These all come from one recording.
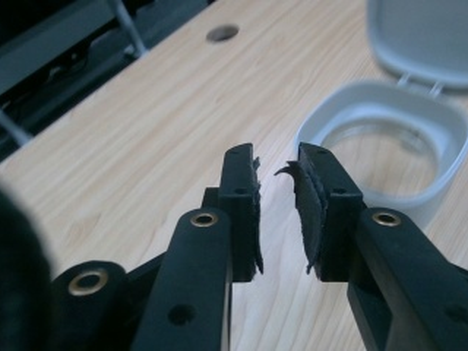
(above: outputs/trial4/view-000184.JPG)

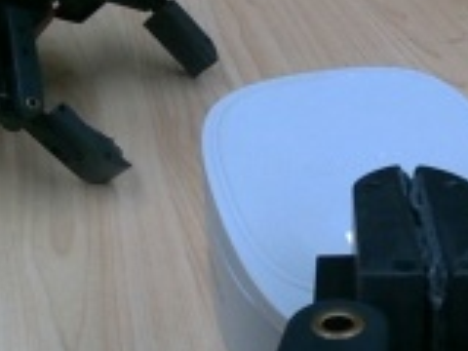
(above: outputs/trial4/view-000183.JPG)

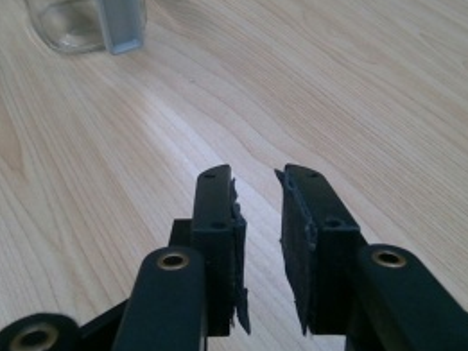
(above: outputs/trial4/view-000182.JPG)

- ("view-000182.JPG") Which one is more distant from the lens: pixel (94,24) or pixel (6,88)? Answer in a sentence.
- I'd go with pixel (94,24).
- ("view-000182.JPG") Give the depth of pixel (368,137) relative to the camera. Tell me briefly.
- 9.3 in from the camera.
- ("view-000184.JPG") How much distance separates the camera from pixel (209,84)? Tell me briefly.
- Estimated at 15.7 in.
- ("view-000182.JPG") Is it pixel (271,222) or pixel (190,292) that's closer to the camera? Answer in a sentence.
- It looks like pixel (190,292) is nearer.
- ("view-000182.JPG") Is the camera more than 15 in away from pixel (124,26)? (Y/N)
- N
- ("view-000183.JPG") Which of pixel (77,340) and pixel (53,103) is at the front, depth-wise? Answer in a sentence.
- It's pixel (77,340).
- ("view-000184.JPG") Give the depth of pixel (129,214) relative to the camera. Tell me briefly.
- 11.9 in from the camera.
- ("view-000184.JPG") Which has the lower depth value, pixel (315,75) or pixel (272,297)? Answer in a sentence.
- That would be pixel (272,297).
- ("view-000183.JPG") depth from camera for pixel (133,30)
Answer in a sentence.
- It's 16.1 in away.
